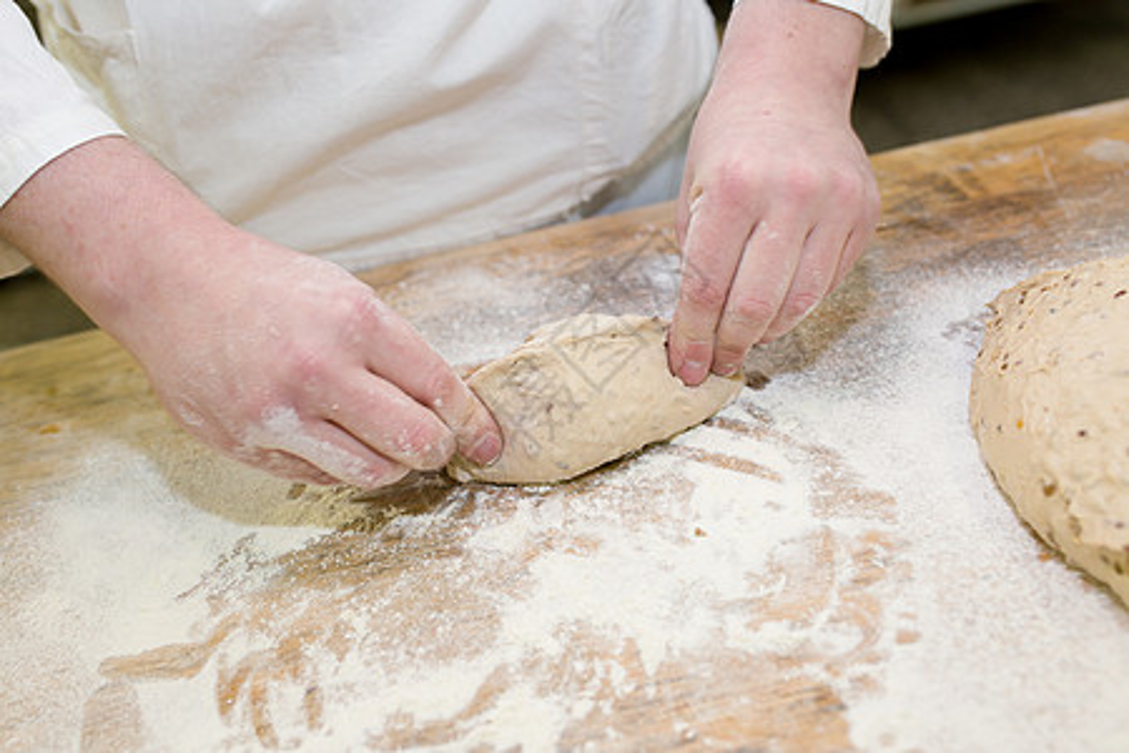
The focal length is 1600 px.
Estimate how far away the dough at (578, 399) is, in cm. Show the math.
Opposite edges: (481, 483), (736, 377)
Actual span ≈ 11.8 cm
Span in the image = √((736 − 481)² + (483 − 377)²) = 276 px
Distance = focal length × actual span / span in the image = 1600 × 11.8 / 276 = 68.4 cm
